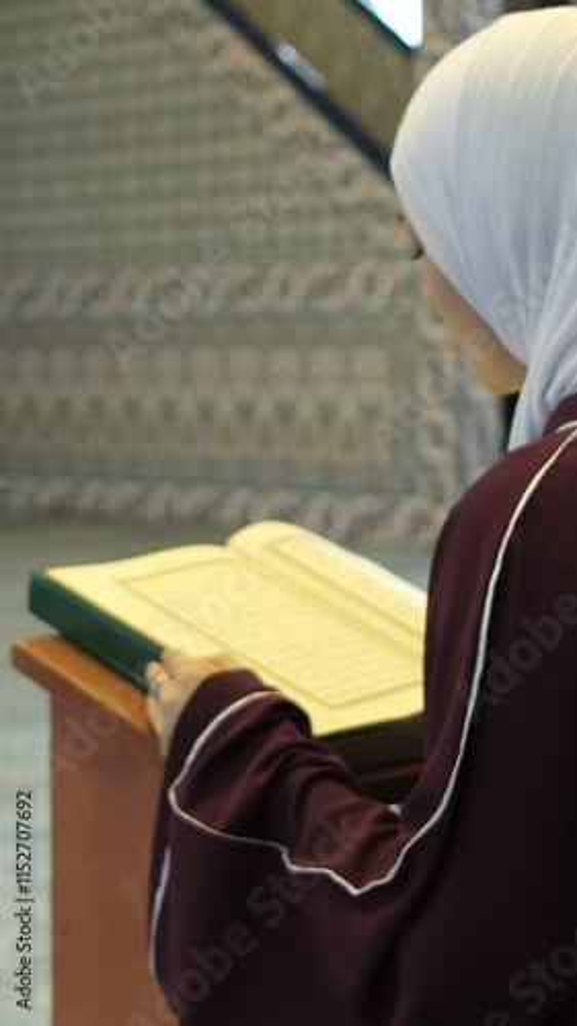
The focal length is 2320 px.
Query: How far away does the spot at pixel <354, 721> sit from the point where this was shot? No need to be exact. Write numbers in words.
Result: one hundred seventy-six centimetres
Query: How far away does the open book at <263, 624> sit from the point where this was shot? No need to be exact. Write numbers in words.
Result: one hundred eighty-eight centimetres
Query: How far away does the spot at pixel <157, 575> sit from the point where this was shot? No need to be exact. Write numbers in words.
Result: one hundred ninety-five centimetres
Query: How far away does the spot at pixel <245, 645> sit from the point where this was shot? No need to be exact. Write numbers in words.
Result: one hundred eighty-five centimetres
